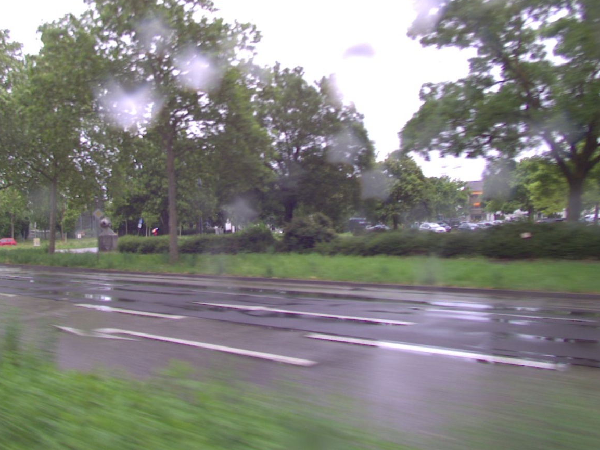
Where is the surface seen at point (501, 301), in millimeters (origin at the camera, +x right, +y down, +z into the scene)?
(4829, 1826, 13444)

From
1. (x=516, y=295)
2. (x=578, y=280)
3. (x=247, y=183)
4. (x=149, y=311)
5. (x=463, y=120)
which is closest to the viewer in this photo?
(x=149, y=311)

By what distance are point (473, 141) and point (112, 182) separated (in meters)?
20.9

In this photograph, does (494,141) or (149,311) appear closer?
(149,311)

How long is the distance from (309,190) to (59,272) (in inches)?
566

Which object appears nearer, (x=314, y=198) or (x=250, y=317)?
(x=250, y=317)

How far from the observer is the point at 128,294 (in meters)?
13.3

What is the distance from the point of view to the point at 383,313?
9.60m

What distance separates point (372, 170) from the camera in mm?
32549

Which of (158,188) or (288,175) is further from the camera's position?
(158,188)

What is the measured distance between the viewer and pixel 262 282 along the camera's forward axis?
16870 mm

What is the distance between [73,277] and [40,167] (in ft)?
64.6

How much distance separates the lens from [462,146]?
2169 cm

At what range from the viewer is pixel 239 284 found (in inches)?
715

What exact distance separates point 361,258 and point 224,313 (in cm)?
1269

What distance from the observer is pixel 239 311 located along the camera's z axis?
9986mm

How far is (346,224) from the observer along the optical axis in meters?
33.7

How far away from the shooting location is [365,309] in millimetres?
10290

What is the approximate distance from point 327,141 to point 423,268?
755 inches

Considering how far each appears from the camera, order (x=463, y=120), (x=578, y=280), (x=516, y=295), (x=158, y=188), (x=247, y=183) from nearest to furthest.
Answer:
(x=516, y=295), (x=578, y=280), (x=463, y=120), (x=247, y=183), (x=158, y=188)

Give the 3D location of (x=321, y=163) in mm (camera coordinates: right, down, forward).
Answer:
(1247, -3615, 31952)

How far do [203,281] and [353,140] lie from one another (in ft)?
50.5

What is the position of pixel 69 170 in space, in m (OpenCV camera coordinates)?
(-13.65, -3.19, 29.34)
